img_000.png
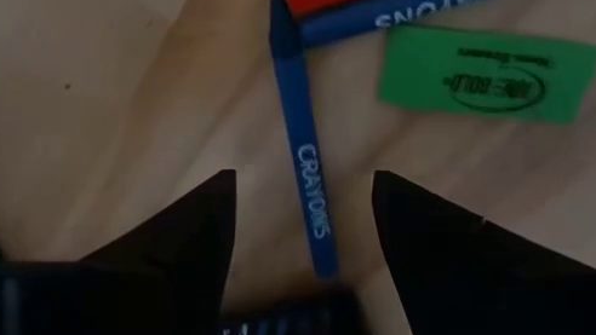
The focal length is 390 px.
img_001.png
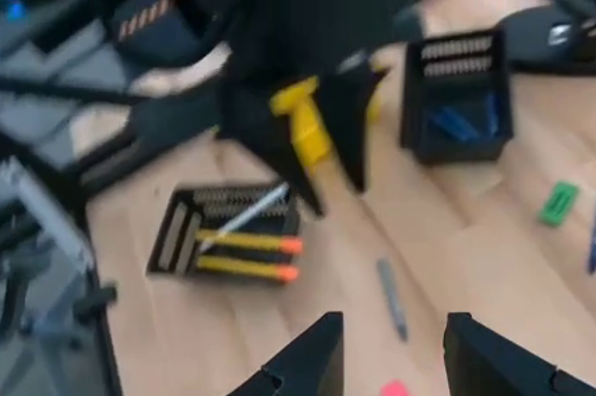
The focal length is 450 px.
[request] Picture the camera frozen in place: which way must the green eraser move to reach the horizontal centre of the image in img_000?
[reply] left
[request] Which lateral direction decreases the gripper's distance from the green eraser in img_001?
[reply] right
